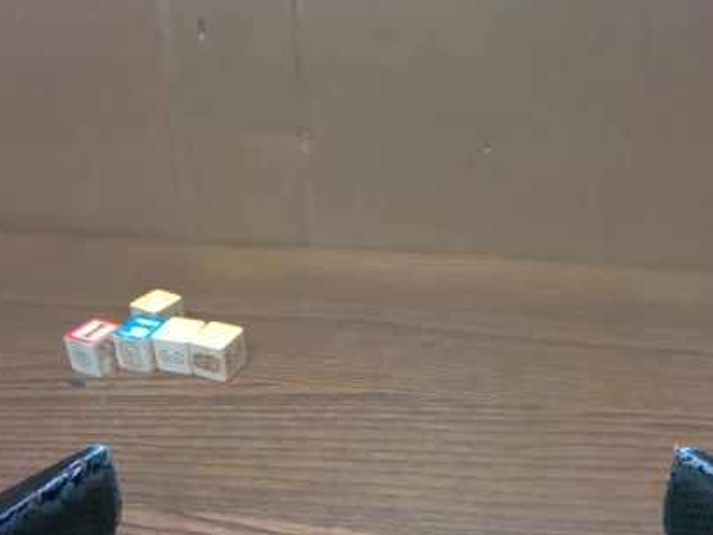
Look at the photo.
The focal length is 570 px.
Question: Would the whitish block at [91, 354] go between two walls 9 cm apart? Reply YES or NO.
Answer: YES

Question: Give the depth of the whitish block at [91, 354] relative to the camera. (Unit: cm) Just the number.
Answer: 41.7

